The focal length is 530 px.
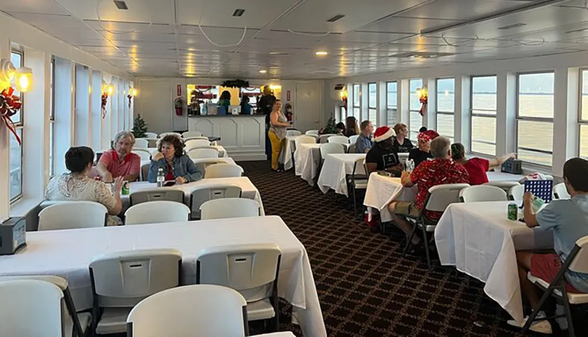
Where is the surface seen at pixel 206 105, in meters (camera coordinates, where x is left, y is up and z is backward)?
(2.28, 1.64, -13.73)

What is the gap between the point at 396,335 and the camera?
3395mm

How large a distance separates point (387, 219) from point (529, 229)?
87.1 inches

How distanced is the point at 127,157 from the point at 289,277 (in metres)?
3.14

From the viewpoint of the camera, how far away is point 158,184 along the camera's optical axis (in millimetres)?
4844

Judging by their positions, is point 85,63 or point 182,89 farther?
point 182,89

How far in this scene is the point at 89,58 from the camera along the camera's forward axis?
719 cm

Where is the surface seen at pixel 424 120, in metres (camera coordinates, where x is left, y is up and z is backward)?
(-2.57, 0.95, -10.37)

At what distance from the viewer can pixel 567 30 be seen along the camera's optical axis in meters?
4.51

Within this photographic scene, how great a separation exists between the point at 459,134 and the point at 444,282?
521cm

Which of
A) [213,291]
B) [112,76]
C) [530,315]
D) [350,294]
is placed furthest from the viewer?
[112,76]

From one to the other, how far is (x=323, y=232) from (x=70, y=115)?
10.8 feet

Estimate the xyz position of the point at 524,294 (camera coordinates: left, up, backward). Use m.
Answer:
(-1.55, -0.85, -3.54)

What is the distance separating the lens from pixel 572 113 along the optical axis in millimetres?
6672

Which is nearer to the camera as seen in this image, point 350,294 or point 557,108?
point 350,294

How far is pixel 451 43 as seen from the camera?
5.48 meters

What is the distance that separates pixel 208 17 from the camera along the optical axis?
3.95 metres

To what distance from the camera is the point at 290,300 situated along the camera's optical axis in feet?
9.67

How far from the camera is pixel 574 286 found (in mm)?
3068

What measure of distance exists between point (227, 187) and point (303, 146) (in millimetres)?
5141

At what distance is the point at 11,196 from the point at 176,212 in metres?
2.04

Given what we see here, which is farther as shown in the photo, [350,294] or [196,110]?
[196,110]

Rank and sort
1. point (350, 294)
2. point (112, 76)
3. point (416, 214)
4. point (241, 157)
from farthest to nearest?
point (241, 157)
point (112, 76)
point (416, 214)
point (350, 294)
